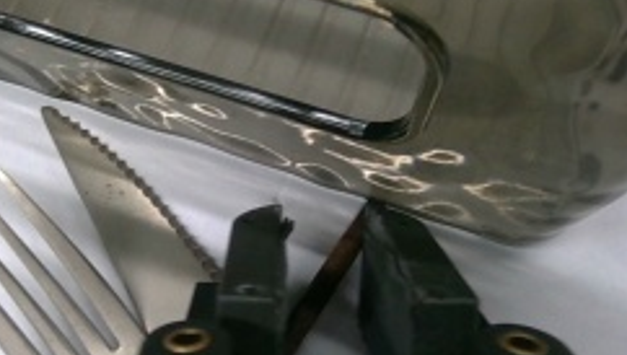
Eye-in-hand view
For the surface at (58, 330) versus the surface at (348, 16), the deeper object is the surface at (348, 16).
The distance from the camera to the surface at (24, 148) is 5 in.
The camera's distance to the surface at (11, 187) is greater than its distance to the surface at (397, 345) by 2 in.
Looking through the camera, the surface at (242, 40) is about 5 in away.
